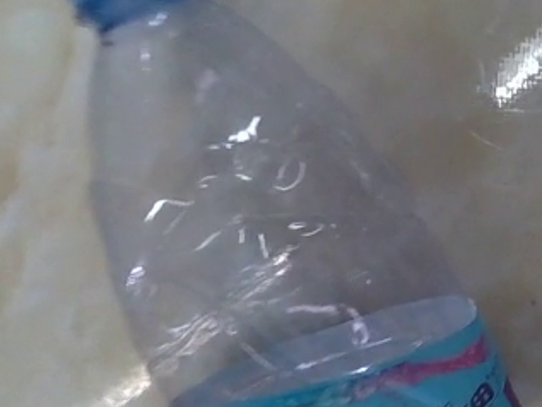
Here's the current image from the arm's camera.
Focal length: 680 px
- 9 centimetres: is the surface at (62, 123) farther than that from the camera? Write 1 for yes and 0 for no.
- 1
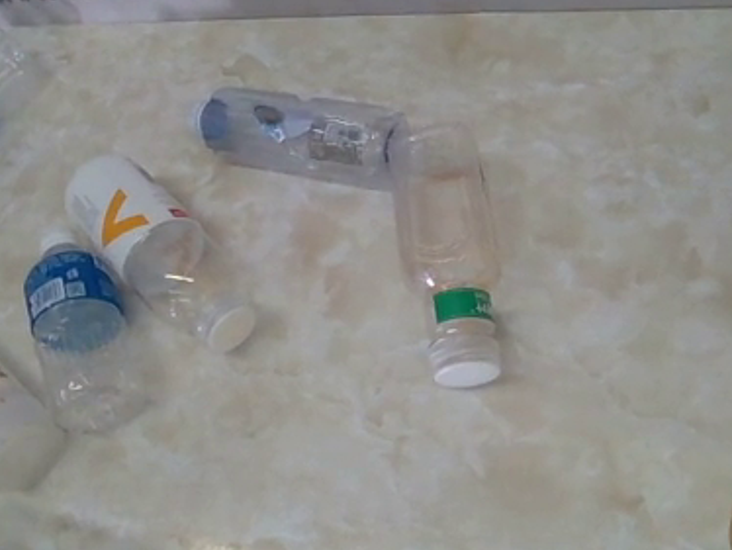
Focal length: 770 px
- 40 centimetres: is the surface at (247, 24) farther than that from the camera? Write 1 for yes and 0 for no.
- 1
